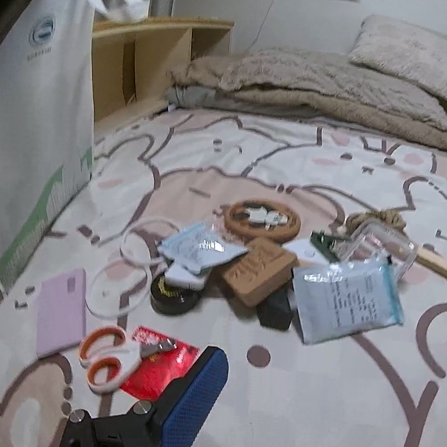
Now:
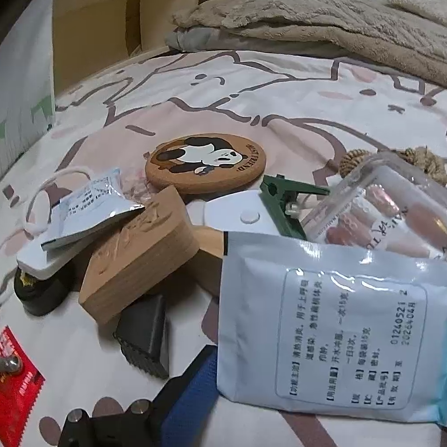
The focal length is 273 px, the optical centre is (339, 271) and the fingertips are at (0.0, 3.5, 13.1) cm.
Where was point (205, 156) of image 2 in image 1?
[265, 217]
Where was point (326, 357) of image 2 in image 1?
[346, 305]
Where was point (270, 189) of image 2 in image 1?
[318, 239]
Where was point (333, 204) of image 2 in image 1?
[350, 244]
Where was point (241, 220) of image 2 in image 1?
[305, 255]
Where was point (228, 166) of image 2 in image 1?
[283, 224]
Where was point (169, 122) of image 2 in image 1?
[218, 187]
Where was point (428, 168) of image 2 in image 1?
[393, 220]
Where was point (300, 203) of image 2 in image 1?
[335, 245]
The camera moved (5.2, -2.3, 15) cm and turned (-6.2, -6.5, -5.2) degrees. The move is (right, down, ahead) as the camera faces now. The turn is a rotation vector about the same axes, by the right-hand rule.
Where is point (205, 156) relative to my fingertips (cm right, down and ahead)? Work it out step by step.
Match in image 1: (265, 217)
Lens distortion: too large to triangulate
Depth ≈ 17.2 cm
Right of the camera ≈ -9.9 cm
Down from the camera ≈ -8.5 cm
From the fingertips = (right, down, depth) − fingertips = (-9.9, -8.5, 17.2) − (0.0, 3.5, 13.1) = (-9.9, -12.0, 4.1) cm
Between the fingers? no
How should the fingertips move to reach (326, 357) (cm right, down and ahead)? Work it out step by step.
Match in image 1: (346, 305)
Lens distortion: small
Corrected for the turn = (346, 305) rotated by (6.2, 6.5, 5.2) degrees = (375, 277)
Shift in y = 277 − 357 = -80 px
Pixels from centre = 277 − 271 = 6 px
Depth = (focal length × move down − pixels from centre × move ahead) ÷ shift = (273 × (-2.3) − 6 × 15) ÷ (-80) = (-627.9 − 90) ÷ (-80) = -717.9 ÷ (-80) = 9.0 cm
Right of the camera = (x − centre x) × depth ÷ focal length = (326 − 339) × 9.0 ÷ 273 = -0.4 cm
Down from the camera = (y − centre y) × depth ÷ focal length = (357 − 271) × 9.0 ÷ 273 = 2.8 cm
From the fingertips = (right, down, depth) − fingertips = (-0.4, 2.8, 9.0) − (0.0, 3.5, 13.1) = (-0.4, -0.7, -4.1) cm
Between the fingers? maybe
